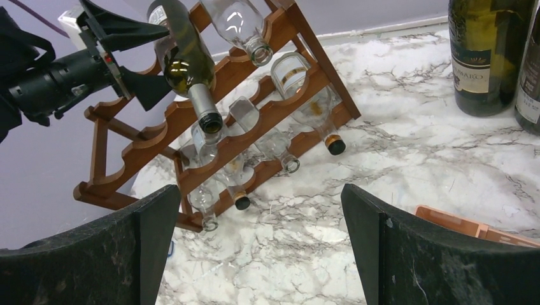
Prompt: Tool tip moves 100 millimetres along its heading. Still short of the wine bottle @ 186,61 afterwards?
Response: Yes.

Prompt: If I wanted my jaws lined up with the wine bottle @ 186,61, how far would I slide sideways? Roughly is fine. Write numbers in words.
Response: One hundred ten millimetres left.

